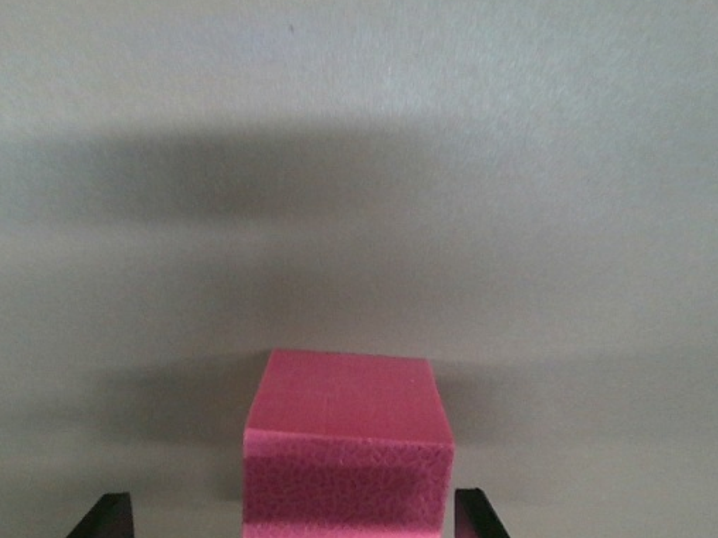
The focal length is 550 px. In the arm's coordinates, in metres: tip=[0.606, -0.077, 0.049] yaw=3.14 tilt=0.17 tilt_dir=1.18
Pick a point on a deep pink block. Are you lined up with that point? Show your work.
Deep pink block: pixel (348, 442)
Where the gripper would land: (295, 499)
Gap right in the picture ≈ 0.016 m
Gap up in the picture ≈ 0.023 m
Picture right, in the arm's axes = (cos(yaw), sin(yaw)) = (cos(3.14), sin(3.14)) = (-1.000, 0.002)
Picture up, in the arm's axes = (-sin(yaw), cos(yaw)) = (-0.002, -1.000)
Move = gap right × picture right + gap up × picture up = 0.016 × (-1.000, 0.002) + 0.023 × (-0.002, -1.000) = (-0.016, -0.023) m
Goal = tip + move = (0.606, -0.077) + (-0.016, -0.023) = (0.590, -0.100) m
Length of the move = √((-0.016)² + (-0.023)²) = 0.028 m
Lined up (within 0.02 m)? 0.028 ≥ 0.02, so no
